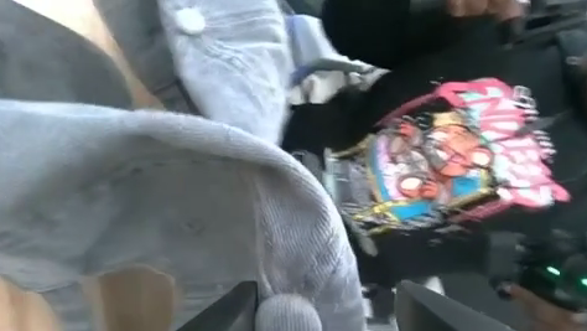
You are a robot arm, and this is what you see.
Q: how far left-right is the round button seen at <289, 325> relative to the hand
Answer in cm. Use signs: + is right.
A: -1
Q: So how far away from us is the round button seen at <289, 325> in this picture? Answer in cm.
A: 10
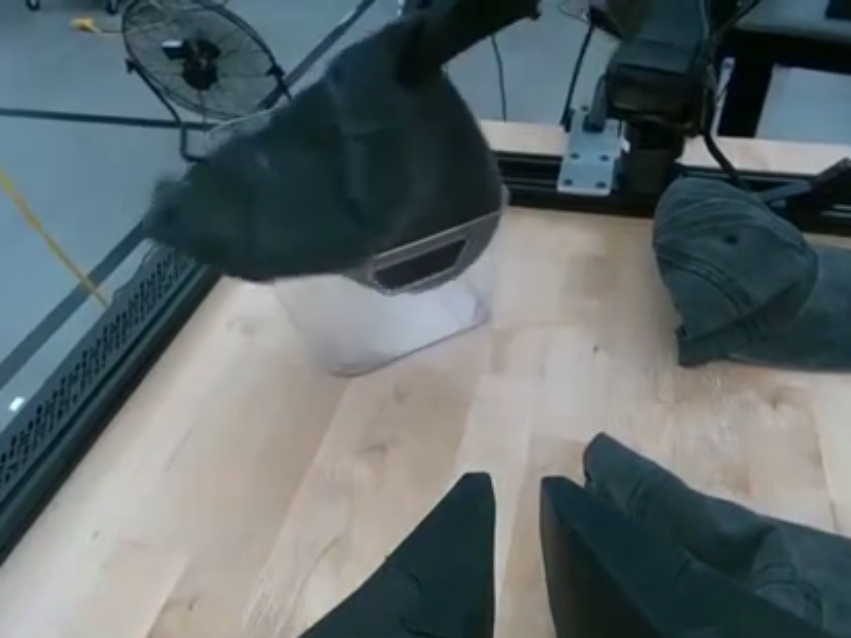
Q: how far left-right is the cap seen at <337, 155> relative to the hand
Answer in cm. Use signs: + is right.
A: -7
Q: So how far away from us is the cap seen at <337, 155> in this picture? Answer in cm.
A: 37
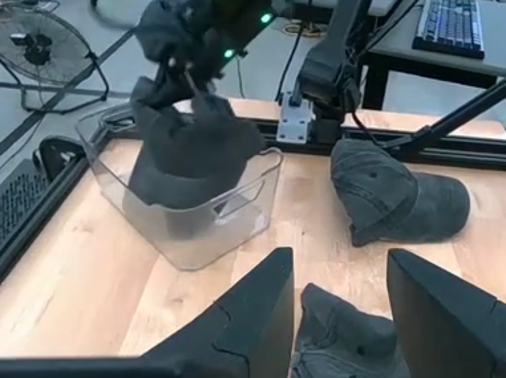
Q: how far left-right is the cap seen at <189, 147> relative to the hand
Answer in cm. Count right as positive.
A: -12
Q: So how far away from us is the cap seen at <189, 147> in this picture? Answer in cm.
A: 45
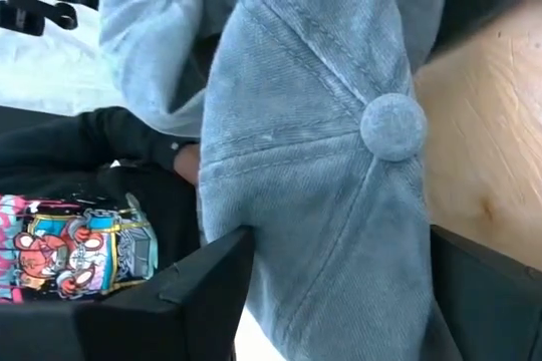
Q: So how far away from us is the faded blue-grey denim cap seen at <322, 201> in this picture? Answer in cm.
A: 10
